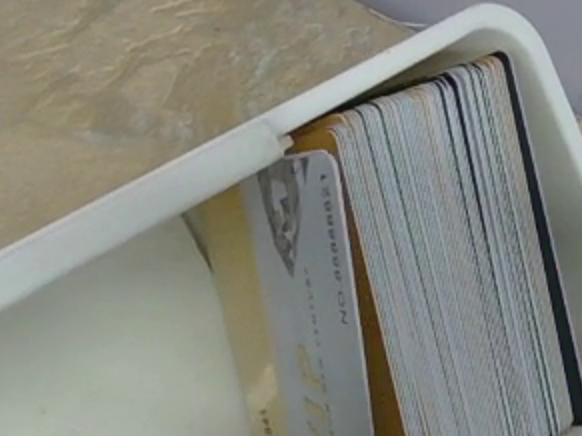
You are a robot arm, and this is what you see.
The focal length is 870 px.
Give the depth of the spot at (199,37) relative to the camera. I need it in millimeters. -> 220 millimeters.
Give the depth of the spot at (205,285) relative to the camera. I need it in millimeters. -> 208 millimeters.
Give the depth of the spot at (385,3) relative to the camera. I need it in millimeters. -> 245 millimeters.
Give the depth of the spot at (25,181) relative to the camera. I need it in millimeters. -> 198 millimeters.
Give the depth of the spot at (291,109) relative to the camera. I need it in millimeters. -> 164 millimeters.
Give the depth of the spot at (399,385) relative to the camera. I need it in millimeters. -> 165 millimeters.
